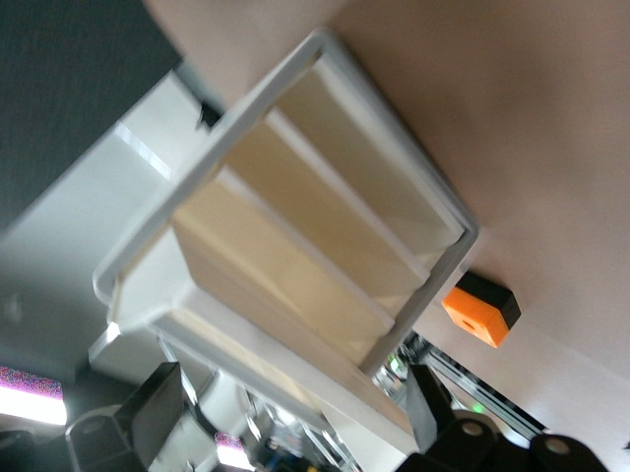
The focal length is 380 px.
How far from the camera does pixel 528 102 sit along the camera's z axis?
0.252 metres

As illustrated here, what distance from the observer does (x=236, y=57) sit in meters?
0.539

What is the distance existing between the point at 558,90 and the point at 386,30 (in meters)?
0.132

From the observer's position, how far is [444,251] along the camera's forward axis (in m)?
0.449

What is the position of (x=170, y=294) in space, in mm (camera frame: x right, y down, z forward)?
(-78, 29, 200)

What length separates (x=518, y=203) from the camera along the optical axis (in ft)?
1.145

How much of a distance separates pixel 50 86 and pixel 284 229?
2595 millimetres

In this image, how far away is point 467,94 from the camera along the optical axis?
0.287 metres

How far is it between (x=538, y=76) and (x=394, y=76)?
126 mm

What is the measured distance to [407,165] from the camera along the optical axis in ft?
1.288

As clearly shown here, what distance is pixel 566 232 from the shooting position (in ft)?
1.094

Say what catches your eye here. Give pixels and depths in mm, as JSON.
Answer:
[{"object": "drawer", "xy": [295, 345], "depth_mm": 243}]

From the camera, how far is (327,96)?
362 millimetres

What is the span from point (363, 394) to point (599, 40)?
25.3 cm

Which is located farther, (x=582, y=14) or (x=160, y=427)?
(x=582, y=14)

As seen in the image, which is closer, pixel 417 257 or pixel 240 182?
pixel 240 182

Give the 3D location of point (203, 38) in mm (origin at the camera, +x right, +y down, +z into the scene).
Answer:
(-173, -305, 572)

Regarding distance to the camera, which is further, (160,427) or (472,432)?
(160,427)
